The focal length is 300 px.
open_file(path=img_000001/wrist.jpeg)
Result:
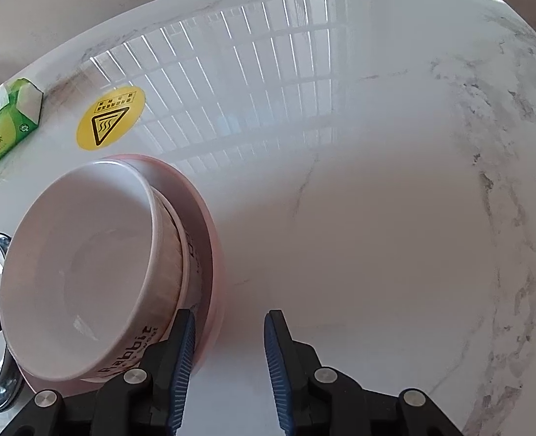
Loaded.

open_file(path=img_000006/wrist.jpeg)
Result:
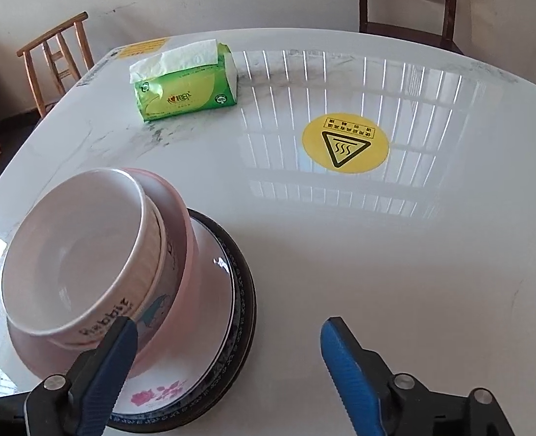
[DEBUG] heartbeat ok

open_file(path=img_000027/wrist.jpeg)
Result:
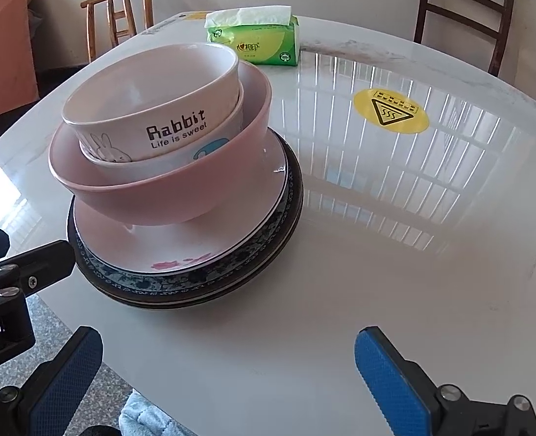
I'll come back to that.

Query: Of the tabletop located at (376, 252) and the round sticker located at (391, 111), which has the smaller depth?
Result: the tabletop
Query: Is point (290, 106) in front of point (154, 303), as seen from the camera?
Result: no
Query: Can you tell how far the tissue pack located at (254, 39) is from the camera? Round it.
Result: 37cm
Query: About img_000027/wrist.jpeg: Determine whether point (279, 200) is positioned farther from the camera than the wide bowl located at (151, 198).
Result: yes
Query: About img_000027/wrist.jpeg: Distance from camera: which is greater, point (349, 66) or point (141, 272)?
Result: point (349, 66)
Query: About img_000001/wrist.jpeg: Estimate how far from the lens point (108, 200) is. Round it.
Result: 14cm
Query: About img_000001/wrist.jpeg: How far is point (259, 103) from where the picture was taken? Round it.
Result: 27cm
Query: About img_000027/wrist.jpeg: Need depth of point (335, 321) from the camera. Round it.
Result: 19cm
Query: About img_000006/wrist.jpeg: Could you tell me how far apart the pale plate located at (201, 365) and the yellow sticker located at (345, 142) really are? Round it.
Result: 27cm
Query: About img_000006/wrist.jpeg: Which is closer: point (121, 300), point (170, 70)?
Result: point (121, 300)
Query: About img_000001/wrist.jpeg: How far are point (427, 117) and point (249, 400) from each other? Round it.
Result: 27cm
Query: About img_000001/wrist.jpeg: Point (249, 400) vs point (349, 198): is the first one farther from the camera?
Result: no
